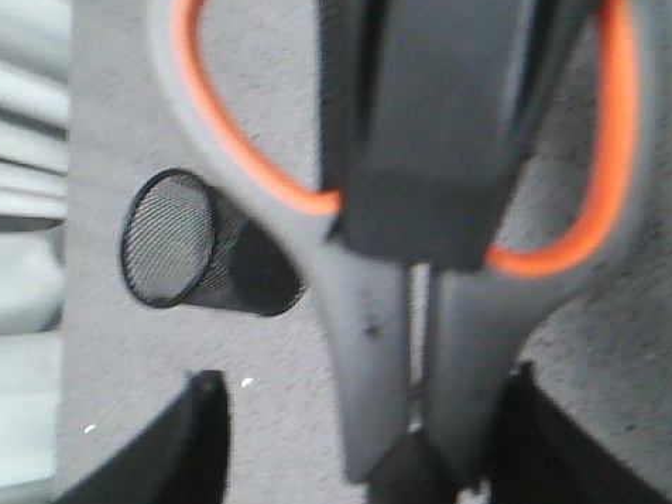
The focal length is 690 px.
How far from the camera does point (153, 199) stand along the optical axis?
17.46 inches

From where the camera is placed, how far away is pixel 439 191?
87 mm

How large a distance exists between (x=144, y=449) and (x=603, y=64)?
7.4 cm

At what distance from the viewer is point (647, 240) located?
0.342 m

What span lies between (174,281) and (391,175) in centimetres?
35.5

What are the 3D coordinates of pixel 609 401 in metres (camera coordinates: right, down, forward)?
(0.134, 0.073, 0.342)

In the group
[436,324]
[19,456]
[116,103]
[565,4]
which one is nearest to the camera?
[565,4]

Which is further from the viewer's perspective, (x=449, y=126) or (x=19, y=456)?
(x=19, y=456)

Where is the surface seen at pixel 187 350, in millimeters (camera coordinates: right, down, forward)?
(-112, 74, 535)

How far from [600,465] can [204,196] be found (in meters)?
0.366

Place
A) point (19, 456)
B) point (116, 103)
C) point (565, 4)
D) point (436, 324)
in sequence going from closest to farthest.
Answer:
point (565, 4)
point (436, 324)
point (19, 456)
point (116, 103)

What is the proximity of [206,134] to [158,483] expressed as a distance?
4.3cm

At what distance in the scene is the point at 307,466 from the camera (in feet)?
1.471

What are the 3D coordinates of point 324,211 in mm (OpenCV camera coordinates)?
(-2, -6, 93)

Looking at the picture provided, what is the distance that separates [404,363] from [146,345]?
19.44 inches

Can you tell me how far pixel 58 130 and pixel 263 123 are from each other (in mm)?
298

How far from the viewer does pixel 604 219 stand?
91 mm

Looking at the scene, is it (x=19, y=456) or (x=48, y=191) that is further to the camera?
(x=48, y=191)

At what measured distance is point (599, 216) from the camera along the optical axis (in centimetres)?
9.1

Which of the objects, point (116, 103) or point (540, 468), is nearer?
point (540, 468)

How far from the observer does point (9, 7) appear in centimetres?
69.4

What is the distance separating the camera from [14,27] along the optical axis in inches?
27.57

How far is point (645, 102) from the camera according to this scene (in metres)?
0.086
